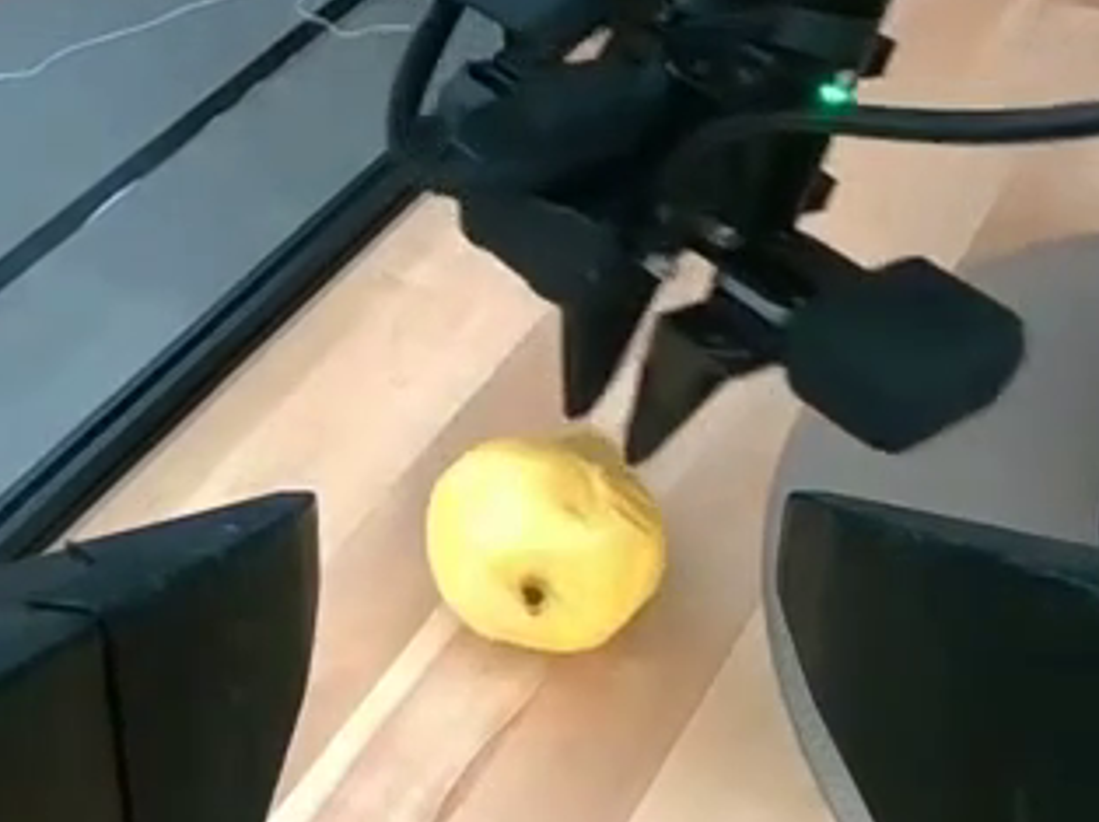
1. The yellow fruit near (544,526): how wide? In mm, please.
83 mm
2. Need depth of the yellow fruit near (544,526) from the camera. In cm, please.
38.8 cm
